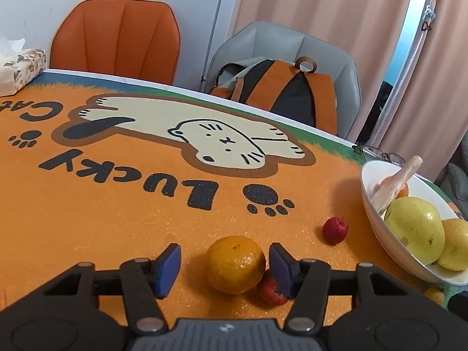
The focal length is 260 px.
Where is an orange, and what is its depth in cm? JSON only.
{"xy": [236, 264], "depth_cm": 14.0}
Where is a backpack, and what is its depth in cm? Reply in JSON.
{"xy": [284, 88], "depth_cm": 64.2}
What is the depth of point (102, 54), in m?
0.77
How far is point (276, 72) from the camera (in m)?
0.66
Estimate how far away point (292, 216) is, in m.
0.24
